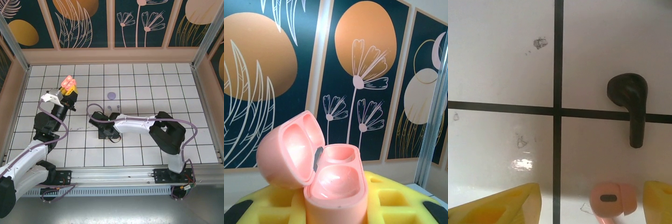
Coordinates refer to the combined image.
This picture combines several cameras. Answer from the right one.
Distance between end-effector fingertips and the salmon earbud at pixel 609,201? The gap is 0.9cm.
